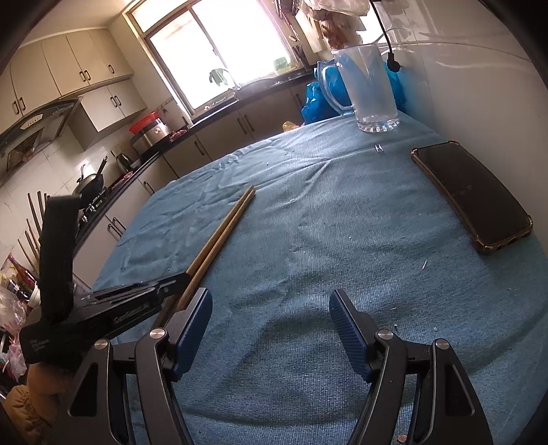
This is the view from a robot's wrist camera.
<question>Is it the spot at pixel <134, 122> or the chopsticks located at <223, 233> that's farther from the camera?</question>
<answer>spot at pixel <134, 122></answer>
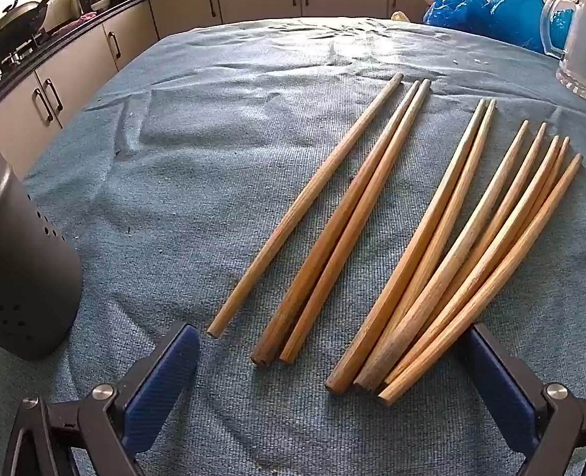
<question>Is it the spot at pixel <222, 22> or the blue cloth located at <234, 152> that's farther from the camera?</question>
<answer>spot at pixel <222, 22></answer>
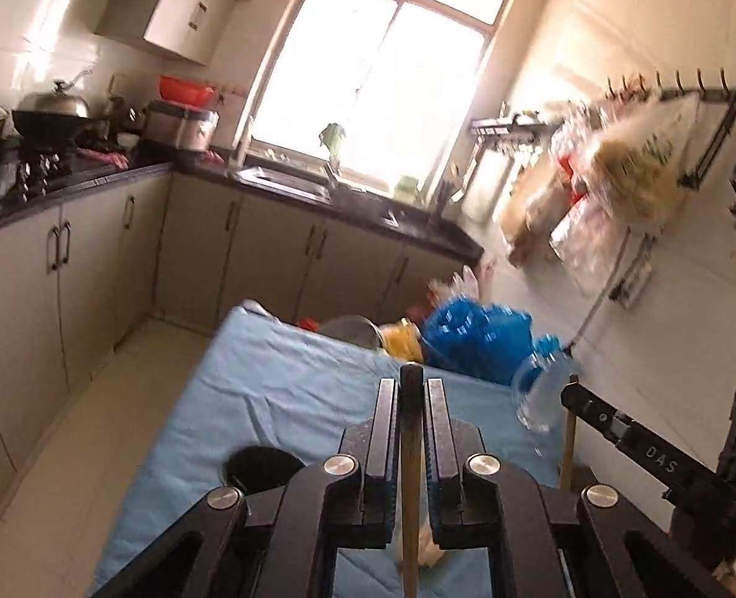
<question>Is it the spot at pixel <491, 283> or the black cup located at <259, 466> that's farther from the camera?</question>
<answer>spot at pixel <491, 283></answer>
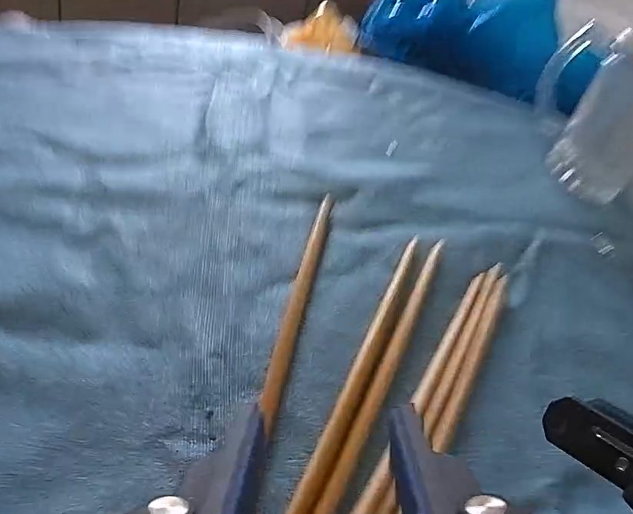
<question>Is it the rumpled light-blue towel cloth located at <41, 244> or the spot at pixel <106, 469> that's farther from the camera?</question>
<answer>rumpled light-blue towel cloth located at <41, 244></answer>
